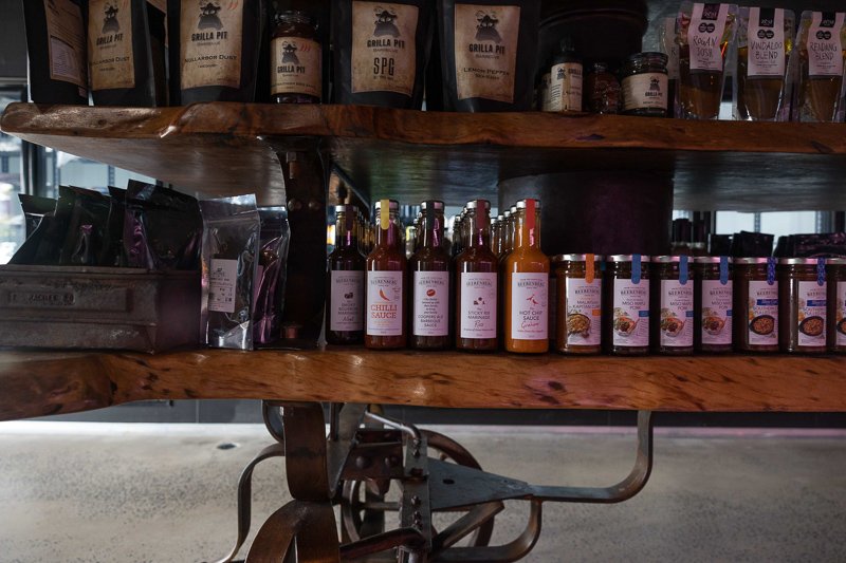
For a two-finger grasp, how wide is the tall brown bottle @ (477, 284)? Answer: around 2.3 inches
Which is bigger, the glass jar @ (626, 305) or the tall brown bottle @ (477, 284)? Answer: the tall brown bottle
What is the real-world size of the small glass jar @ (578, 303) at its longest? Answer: around 5.5 inches
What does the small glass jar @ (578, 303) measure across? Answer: around 2.5 inches
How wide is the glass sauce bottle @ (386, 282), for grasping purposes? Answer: around 2.3 inches
